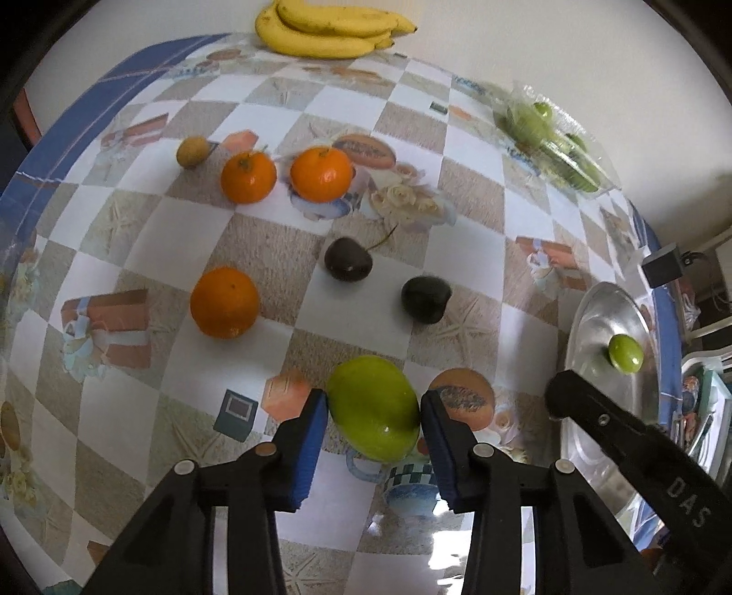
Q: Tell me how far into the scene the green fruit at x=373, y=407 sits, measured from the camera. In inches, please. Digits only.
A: 4.2
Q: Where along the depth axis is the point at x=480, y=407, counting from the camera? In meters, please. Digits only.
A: 0.168
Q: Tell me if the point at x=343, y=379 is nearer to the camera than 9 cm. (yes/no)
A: no
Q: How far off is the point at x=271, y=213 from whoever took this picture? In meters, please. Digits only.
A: 0.167
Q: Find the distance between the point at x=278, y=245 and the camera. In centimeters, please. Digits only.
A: 16.3
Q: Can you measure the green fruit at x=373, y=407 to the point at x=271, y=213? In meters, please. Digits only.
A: 0.138
